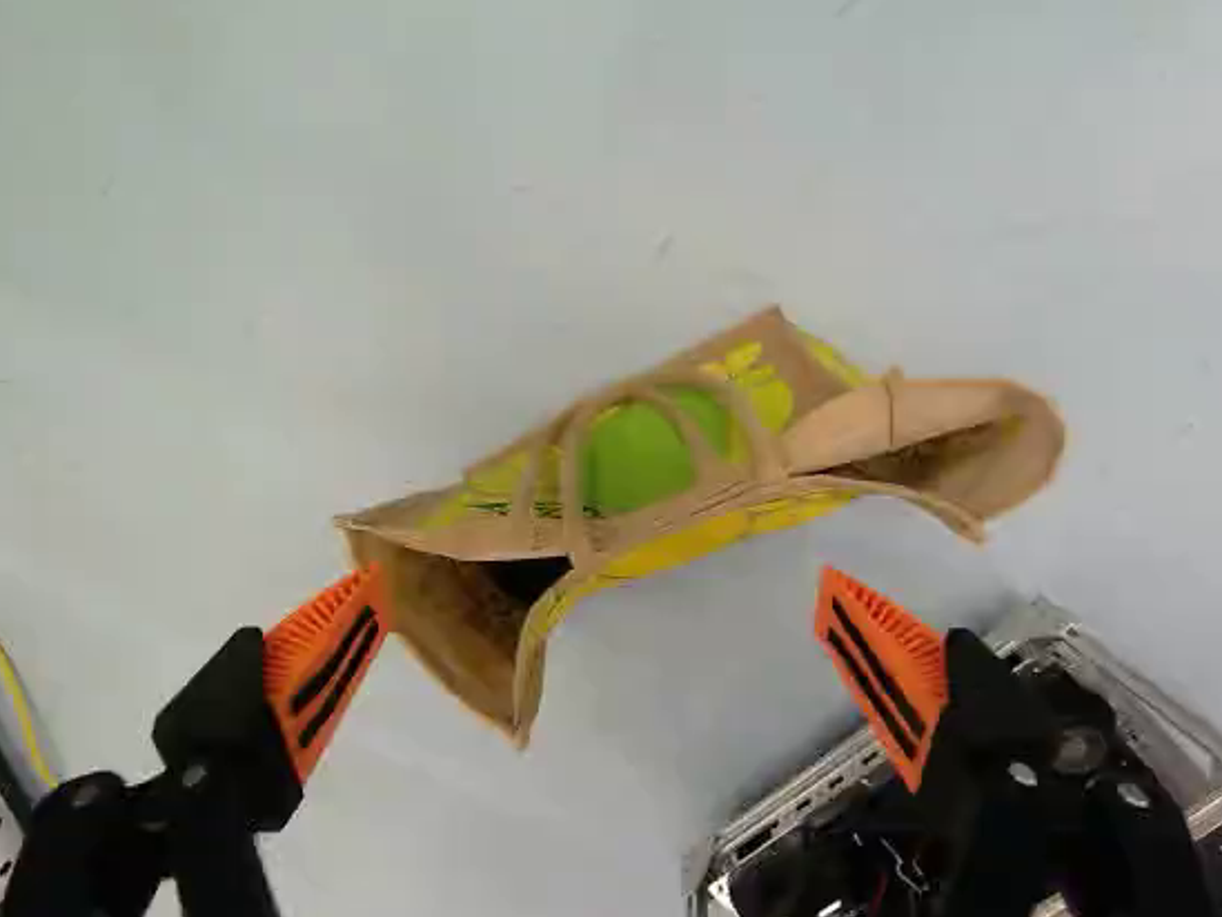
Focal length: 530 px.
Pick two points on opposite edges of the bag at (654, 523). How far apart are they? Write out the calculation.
Physical span ≈ 39.4 cm
Opposite edges: (403, 637), (971, 380)
Span in pixels = √((971 − 403)² + (637 − 380)²) = 623 px
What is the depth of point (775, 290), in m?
0.58
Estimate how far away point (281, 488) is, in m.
0.69
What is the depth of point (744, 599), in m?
0.66
